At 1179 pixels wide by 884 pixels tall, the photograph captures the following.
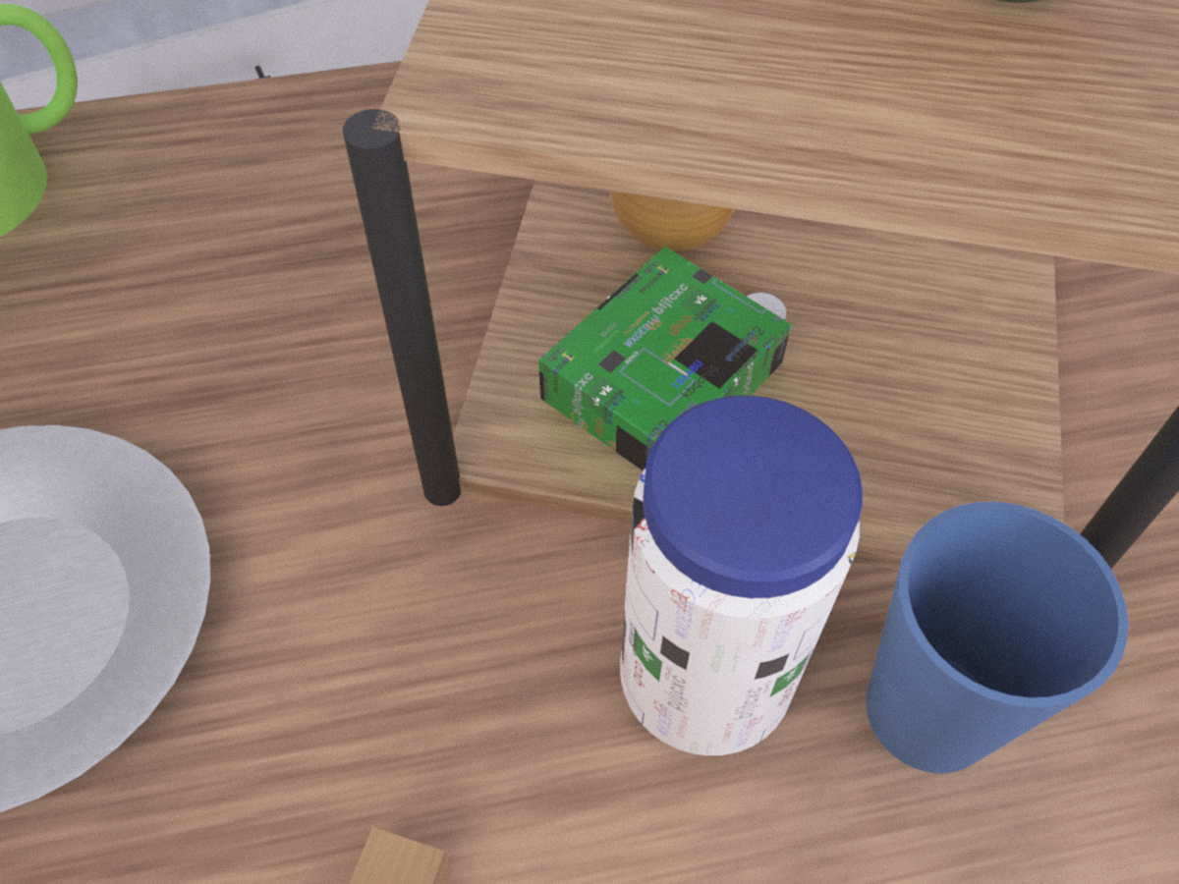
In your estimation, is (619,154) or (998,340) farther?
(998,340)

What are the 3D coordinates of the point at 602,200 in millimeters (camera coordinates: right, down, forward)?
(7, -124, 580)

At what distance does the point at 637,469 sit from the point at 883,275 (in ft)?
0.550

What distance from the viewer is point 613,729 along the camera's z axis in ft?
1.437

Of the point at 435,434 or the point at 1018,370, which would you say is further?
the point at 1018,370

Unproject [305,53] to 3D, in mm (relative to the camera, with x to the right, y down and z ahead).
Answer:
(-382, -522, 1513)

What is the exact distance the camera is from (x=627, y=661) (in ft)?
1.353

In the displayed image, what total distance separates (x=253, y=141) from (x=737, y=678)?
0.421 metres

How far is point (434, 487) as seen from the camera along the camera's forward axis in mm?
479

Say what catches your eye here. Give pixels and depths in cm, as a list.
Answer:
- jar [733, 568]: 30.9 cm

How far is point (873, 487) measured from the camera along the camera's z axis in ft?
1.597

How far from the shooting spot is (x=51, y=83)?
1397mm

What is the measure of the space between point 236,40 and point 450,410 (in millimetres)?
1133

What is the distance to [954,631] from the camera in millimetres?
436

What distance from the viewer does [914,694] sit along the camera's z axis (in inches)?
14.82

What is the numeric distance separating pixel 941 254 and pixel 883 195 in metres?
0.267

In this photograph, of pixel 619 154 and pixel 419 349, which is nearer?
pixel 619 154

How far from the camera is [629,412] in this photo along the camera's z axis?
471 millimetres
